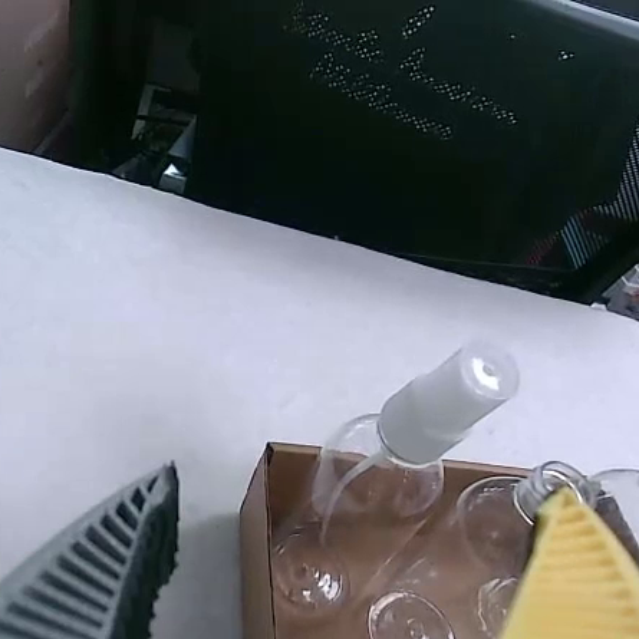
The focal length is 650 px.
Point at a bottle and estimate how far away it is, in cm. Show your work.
Pixel: (379, 474)
Opposite edges: (335, 433), (432, 507)
Size in the image = sqrt((432 - 335)^2 + (507 - 433)^2) = 122 px
Real size ≈ 4.0 cm
Distance from the camera = focal length * real size / size in the image = 650 * 4.0 / 122 = 21.3 cm
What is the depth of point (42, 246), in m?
0.416
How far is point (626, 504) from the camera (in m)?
0.229
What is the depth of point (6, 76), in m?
1.269
